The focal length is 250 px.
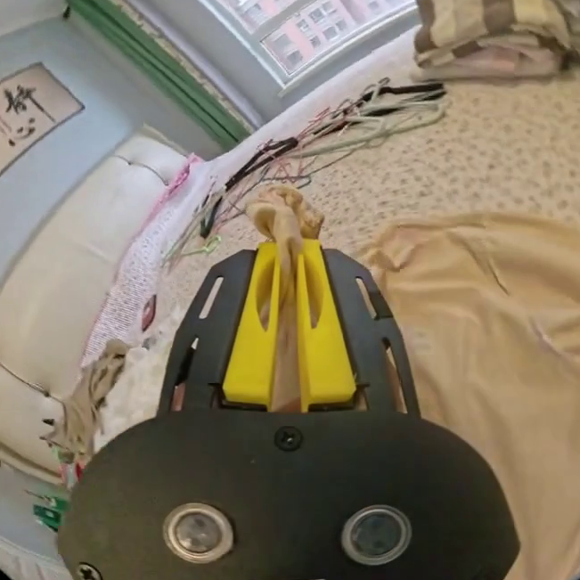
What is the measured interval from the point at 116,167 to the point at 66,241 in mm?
667

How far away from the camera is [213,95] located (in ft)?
5.70

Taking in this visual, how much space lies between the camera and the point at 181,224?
1.27 metres

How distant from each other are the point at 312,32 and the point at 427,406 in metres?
2.71

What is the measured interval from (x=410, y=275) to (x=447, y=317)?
85mm

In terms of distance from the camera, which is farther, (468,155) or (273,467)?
(468,155)

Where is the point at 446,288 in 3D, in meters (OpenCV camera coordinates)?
(0.197, 0.004, 0.284)

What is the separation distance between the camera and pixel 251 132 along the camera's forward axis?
6.680ft

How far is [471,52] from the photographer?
12.05 inches

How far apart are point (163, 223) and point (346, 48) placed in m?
2.06

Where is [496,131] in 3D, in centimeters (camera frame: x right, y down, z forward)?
(38.1, -26.7, 30.0)

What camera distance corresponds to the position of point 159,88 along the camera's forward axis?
1.71 metres

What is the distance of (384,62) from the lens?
724mm

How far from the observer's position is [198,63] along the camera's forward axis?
4.919 ft

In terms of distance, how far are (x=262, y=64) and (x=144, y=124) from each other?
3.942ft

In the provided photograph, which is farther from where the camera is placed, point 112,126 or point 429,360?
point 112,126

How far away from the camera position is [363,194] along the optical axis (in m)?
0.48

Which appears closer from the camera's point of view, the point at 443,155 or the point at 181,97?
the point at 443,155

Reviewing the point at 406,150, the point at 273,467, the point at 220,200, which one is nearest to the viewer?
the point at 273,467

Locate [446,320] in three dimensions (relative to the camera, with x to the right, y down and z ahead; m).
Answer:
(0.185, 0.042, 0.266)

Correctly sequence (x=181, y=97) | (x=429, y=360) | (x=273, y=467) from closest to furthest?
(x=273, y=467) → (x=429, y=360) → (x=181, y=97)

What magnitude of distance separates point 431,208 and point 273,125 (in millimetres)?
1237

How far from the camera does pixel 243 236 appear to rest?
76.2 centimetres
